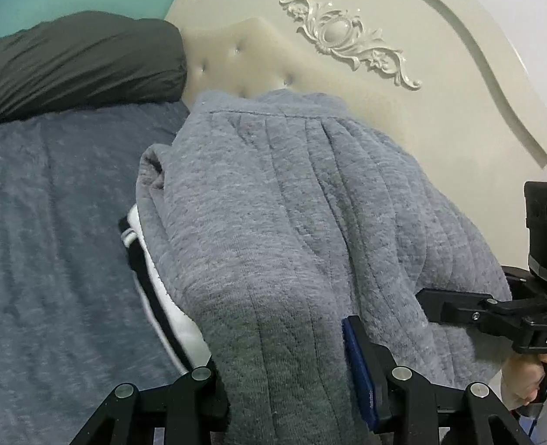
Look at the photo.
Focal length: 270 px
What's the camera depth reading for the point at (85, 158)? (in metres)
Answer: 0.454
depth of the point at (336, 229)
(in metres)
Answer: 0.135
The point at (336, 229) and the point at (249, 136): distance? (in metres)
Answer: 0.072
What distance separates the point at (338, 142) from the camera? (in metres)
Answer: 0.153
